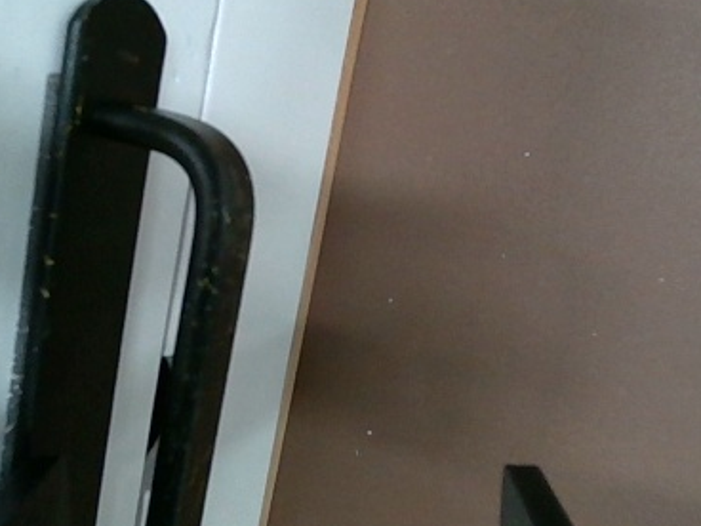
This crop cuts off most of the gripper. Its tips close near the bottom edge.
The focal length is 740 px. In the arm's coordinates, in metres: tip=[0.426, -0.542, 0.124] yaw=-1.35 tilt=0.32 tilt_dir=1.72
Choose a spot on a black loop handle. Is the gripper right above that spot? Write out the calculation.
Black loop handle: at (210, 315)
Going straight down, the gripper lands at: (414, 362)
Offset right in the picture: about 0.000 m
Offset up in the picture: about 0.049 m
Picture right, in the arm's axes = (cos(yaw), sin(yaw)) = (cos(-1.35), sin(-1.35)) = (0.219, -0.976)
Picture up, in the arm's axes = (-sin(yaw), cos(yaw)) = (0.976, 0.219)
Move = offset right * picture right + offset up * picture up = 0.000 * (0.219, -0.976) + 0.049 * (0.976, 0.219) = (0.048, 0.011) m
Goal = tip + move = (0.426, -0.542) + (0.048, 0.011) = (0.474, -0.531) m
Distance to move = sqrt(0.048^2 + 0.011^2) = 0.049 m
Lined up (within 0.02 m)? 0.049 >= 0.02, so no
